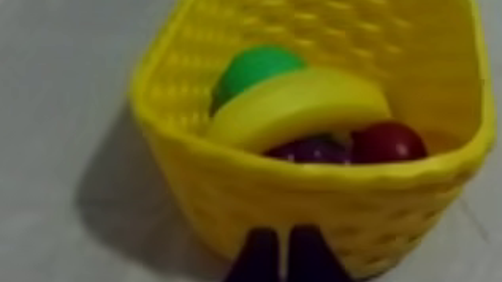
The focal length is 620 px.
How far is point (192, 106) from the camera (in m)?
0.376
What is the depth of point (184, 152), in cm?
26.8
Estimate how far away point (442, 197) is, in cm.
27.7
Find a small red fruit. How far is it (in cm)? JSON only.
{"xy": [388, 143], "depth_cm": 34.4}
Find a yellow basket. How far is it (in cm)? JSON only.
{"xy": [369, 26], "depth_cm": 44.5}
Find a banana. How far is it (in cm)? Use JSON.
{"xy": [295, 110], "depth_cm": 34.2}
